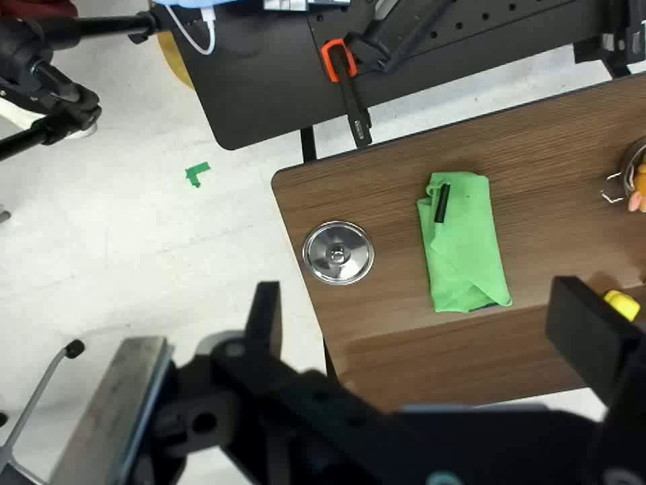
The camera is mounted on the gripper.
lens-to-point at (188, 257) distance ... 65.3 inches
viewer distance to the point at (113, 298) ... 69.2 inches
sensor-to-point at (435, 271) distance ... 26.8 inches
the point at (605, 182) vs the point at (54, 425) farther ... The point at (54, 425)
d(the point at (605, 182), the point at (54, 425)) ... 86.6 inches
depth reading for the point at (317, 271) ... 28.4 inches
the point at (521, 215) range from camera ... 26.5 inches
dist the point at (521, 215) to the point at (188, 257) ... 48.2 inches
